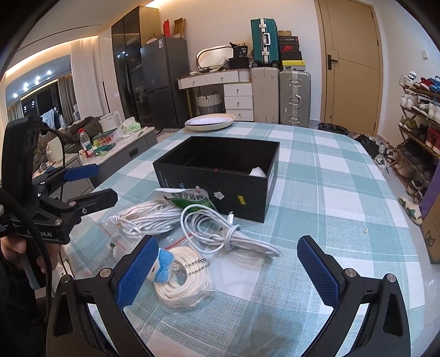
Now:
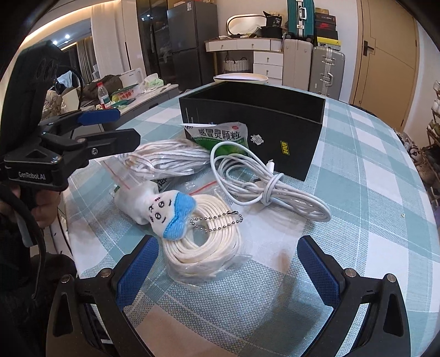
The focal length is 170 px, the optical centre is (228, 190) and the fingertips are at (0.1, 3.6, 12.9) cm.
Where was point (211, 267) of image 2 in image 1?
[191, 300]
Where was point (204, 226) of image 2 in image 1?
[183, 271]
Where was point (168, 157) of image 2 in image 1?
[150, 220]
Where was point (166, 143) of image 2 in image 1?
[147, 205]
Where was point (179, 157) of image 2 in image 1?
[158, 219]
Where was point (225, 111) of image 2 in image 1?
[190, 175]
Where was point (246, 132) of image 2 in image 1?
[207, 194]
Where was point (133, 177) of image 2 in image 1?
[125, 238]
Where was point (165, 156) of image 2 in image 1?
[147, 219]
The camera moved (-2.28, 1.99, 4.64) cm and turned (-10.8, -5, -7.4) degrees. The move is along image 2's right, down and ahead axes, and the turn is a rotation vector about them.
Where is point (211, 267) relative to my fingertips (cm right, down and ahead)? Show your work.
Match in image 1: (191, 300)
Lens distortion: too large to triangulate
Estimated depth ≈ 11.0 cm
Right of the camera ≈ -1.2 cm
Down from the camera ≈ 5.5 cm
From the fingertips = (right, down, depth) - fingertips = (-1.2, 5.5, 11.0) - (0.1, 3.6, 12.9) = (-1.3, 1.9, -1.9) cm
Is that point where the fingertips would close? maybe
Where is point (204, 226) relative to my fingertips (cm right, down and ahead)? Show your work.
Match in image 1: (183, 271)
Lens distortion: too large to triangulate
Estimated depth ≈ 14.2 cm
Right of the camera = (x - centre x) · depth / focal length = (204 - 228) · 14.2 / 170 = -2.0 cm
Down from the camera = (y - centre y) · depth / focal length = (226 - 190) · 14.2 / 170 = 3.0 cm
From the fingertips = (right, down, depth) - fingertips = (-2.0, 3.0, 14.2) - (0.1, 3.6, 12.9) = (-2.1, -0.6, 1.3) cm
Is that point where the fingertips would close? maybe
